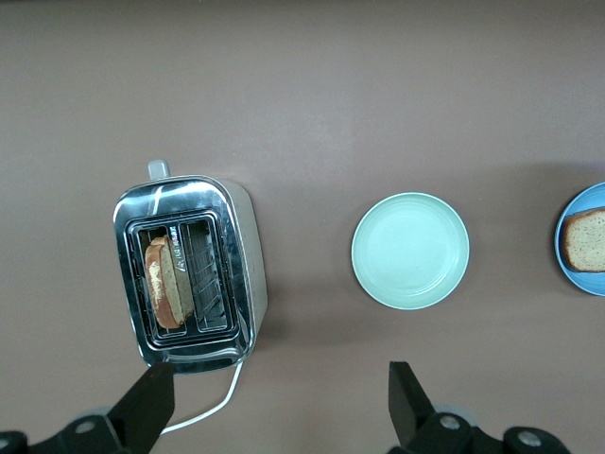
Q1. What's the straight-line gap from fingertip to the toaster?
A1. It measures 12.8 inches.

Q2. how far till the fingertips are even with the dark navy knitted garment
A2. I'd need a view that shows the dark navy knitted garment, and this one doesn't.

